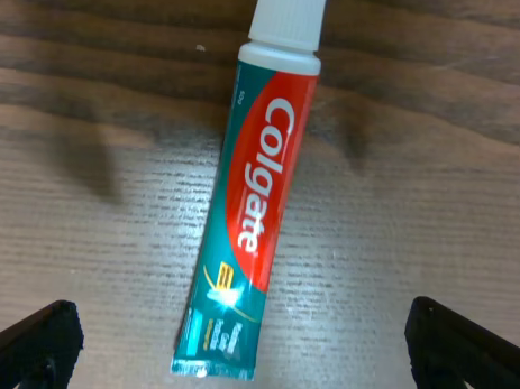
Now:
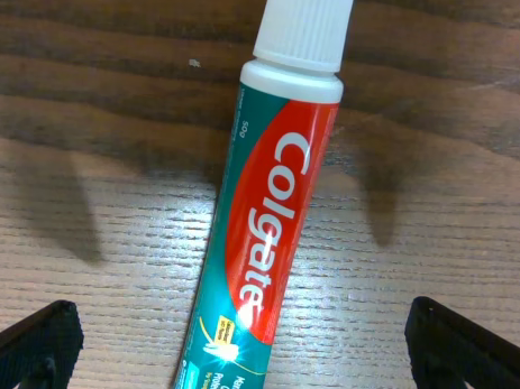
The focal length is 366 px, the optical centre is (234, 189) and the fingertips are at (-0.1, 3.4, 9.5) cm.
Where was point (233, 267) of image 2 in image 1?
[232, 216]
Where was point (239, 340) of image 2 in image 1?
[238, 285]
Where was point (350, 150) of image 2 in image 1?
[331, 122]
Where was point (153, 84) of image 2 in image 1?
[166, 66]
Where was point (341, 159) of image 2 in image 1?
[324, 130]
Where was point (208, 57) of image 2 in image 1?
[212, 43]
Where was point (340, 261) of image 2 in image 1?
[325, 222]
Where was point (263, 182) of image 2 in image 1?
[256, 140]
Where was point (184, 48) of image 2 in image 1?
[192, 36]
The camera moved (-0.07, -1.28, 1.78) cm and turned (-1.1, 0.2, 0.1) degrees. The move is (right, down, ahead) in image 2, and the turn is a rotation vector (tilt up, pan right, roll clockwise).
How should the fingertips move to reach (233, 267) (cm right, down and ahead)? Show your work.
Same point in image 1: (232, 216)
Lens distortion: small
Corrected for the turn = (232, 216) rotated by (1.1, -0.2, -0.1) degrees = (231, 209)
Shift in y = 209 - 267 = -58 px
Pixels from centre = 209 - 189 = 20 px
Depth = (focal length * move down - pixels from centre * move ahead) / shift = (366 * (-1.28) - 20 * 1.78) / (-58) = (-468.48 - 35.6) / (-58) = -504.08 / (-58) = 8.7 cm
Right of the camera = (x - centre x) * depth / focal length = (233 - 234) * 8.7 / 366 = 0.0 cm
Down from the camera = (y - centre y) * depth / focal length = (267 - 189) * 8.7 / 366 = 1.9 cm
Offset = (right, down, depth) - fingertips = (0.0, 1.9, 8.7) - (-0.1, 3.4, 9.5) = (0.1, -1.5, -0.8) cm
Is that point where the fingertips would close? maybe
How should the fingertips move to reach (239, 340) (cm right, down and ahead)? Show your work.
Same point in image 1: (238, 285)
Lens distortion: small
Corrected for the turn = (238, 285) rotated by (1.1, -0.2, -0.1) degrees = (237, 278)
Shift in y = 278 - 340 = -62 px
Pixels from centre = 278 - 189 = 89 px
Depth = (focal length * move down - pixels from centre * move ahead) / shift = (366 * (-1.28) - 89 * 1.78) / (-62) = (-468.48 - 158.42) / (-62) = -626.9 / (-62) = 10.1 cm
Right of the camera = (x - centre x) * depth / focal length = (239 - 234) * 10.1 / 366 = 0.1 cm
Down from the camera = (y - centre y) * depth / focal length = (340 - 189) * 10.1 / 366 = 4.2 cm
Offset = (right, down, depth) - fingertips = (0.1, 4.2, 10.1) - (-0.1, 3.4, 9.5) = (0.2, 0.8, 0.6) cm
Is that point where the fingertips would close? yes
